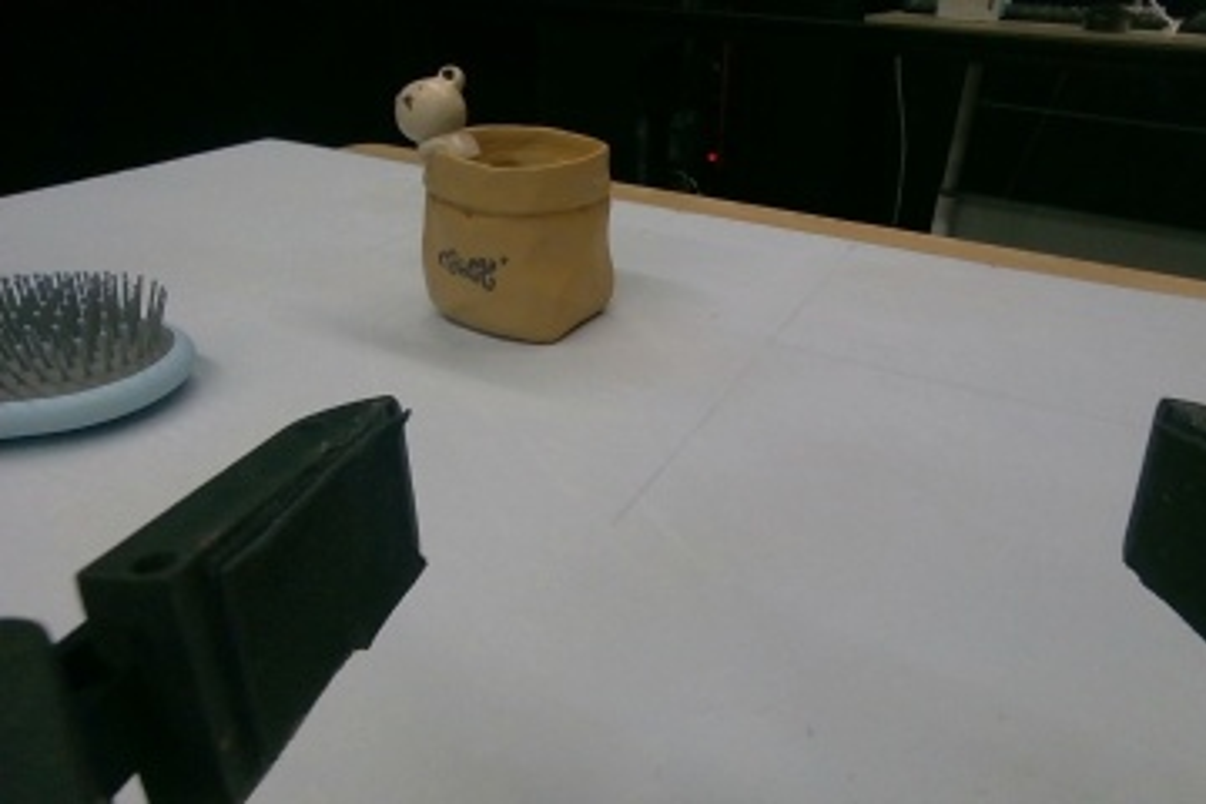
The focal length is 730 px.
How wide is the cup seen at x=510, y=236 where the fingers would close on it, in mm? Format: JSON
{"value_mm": 79}
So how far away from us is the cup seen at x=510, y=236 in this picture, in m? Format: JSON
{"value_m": 0.290}
